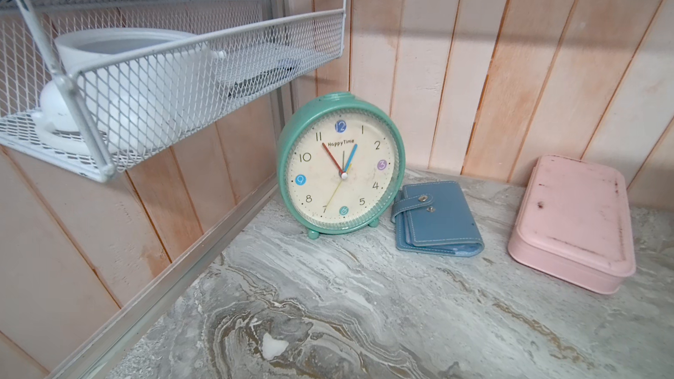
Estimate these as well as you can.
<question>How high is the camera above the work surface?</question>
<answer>Approx. 19.9 cm</answer>
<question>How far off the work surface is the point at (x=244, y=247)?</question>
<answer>Approx. 0.0 cm</answer>
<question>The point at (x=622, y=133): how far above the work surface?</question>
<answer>Approx. 6.1 cm</answer>
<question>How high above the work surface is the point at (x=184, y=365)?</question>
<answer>Approx. 0.0 cm</answer>
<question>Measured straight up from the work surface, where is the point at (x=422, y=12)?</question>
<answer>Approx. 16.9 cm</answer>
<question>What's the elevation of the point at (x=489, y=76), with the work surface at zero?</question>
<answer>Approx. 10.8 cm</answer>
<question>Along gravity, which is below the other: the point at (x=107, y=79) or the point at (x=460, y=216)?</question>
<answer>The point at (x=460, y=216)</answer>
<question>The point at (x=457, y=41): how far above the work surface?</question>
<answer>Approx. 14.2 cm</answer>
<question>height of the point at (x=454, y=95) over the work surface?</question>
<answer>Approx. 8.3 cm</answer>
